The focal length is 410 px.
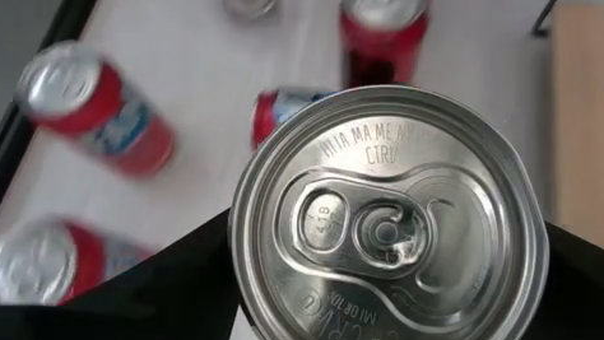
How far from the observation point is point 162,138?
0.351m

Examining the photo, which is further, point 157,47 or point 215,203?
point 157,47

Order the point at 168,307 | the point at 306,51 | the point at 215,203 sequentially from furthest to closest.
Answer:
the point at 306,51 → the point at 215,203 → the point at 168,307

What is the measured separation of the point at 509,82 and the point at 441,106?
0.347 metres

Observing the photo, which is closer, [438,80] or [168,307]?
[168,307]

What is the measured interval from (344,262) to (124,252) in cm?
24.3

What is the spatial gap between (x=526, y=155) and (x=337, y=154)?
1.077 ft

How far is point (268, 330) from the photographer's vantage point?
0.245 feet

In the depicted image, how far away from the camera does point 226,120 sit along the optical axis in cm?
39.1

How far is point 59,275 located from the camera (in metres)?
0.230

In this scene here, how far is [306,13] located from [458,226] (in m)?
0.392

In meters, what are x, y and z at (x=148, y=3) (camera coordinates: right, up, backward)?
(-0.167, 0.182, -0.447)

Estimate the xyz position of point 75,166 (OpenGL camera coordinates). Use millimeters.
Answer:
(-208, 4, -389)

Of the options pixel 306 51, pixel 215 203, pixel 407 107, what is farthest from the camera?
pixel 306 51

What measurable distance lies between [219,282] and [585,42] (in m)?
0.383

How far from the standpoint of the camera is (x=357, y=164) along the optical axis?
0.263 feet

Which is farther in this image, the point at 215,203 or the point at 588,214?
the point at 215,203

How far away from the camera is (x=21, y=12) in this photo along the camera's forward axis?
4.965ft

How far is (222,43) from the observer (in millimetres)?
421

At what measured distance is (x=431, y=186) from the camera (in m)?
0.076

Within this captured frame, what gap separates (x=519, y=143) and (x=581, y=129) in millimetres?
53

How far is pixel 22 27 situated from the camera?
1.490m

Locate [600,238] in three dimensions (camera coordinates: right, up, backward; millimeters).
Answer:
(212, -49, -282)
